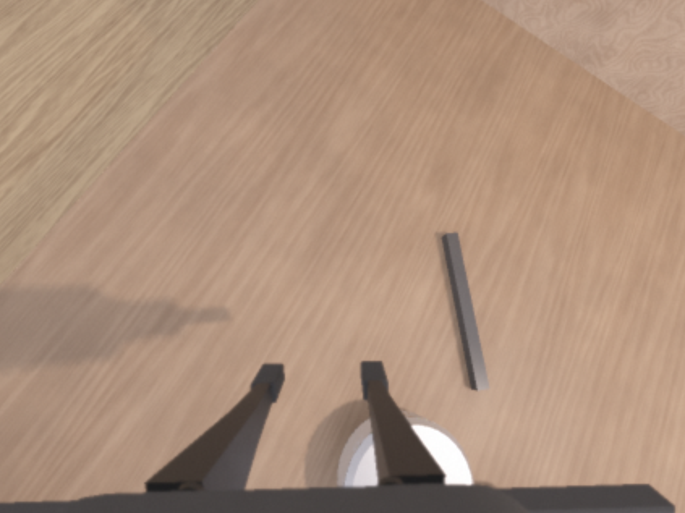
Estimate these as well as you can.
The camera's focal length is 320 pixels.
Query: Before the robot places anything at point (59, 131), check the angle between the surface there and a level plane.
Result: 0 degrees
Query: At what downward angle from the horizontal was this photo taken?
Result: 71 degrees
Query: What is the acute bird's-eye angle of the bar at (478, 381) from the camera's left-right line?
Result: 82 degrees
